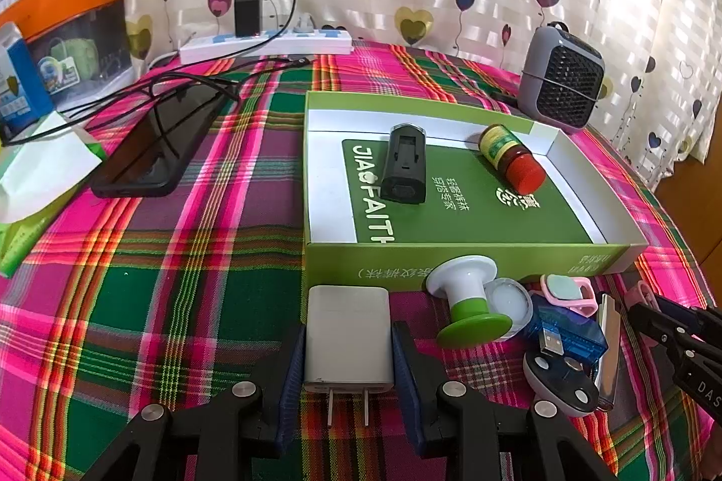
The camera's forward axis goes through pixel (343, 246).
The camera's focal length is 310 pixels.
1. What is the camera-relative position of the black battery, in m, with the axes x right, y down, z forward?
0.036, -0.053, 0.176
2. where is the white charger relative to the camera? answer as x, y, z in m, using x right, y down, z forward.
0.001, 0.033, 0.109
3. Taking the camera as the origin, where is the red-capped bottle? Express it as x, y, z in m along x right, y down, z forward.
0.117, -0.064, 0.188
